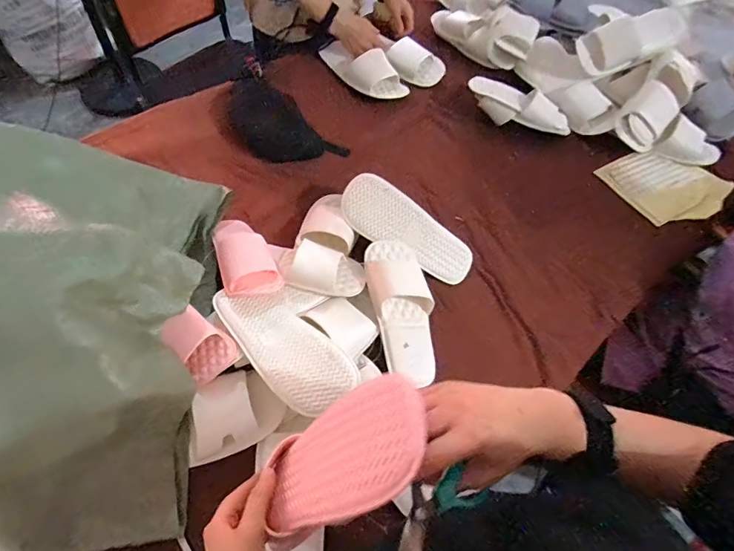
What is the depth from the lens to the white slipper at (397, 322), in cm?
70.8
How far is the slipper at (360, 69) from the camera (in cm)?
103.1
